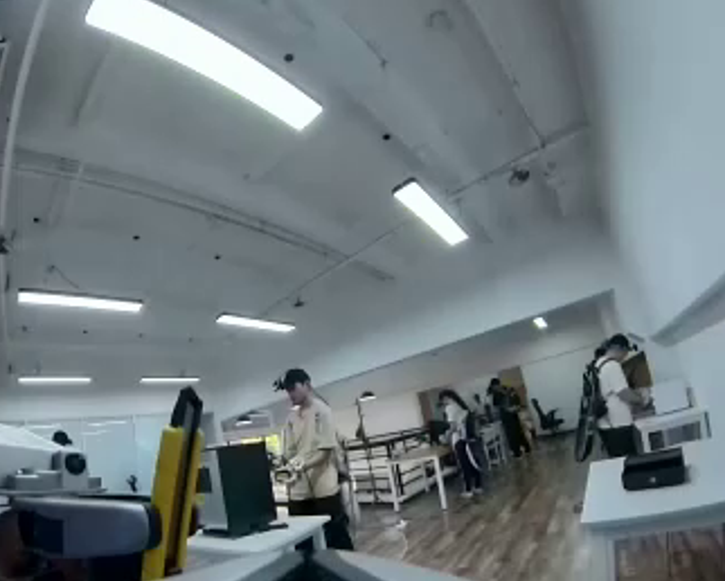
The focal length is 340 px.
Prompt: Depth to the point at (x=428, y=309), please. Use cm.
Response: 490.0 centimetres.

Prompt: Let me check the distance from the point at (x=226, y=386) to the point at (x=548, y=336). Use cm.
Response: 614.3 centimetres.

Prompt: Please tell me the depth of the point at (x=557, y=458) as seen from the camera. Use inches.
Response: 204.8 inches.

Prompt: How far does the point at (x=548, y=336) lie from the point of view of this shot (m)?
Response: 6.095 metres.

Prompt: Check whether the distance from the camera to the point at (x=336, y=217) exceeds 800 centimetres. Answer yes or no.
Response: No.

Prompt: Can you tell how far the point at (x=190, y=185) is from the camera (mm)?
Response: 2830 millimetres.

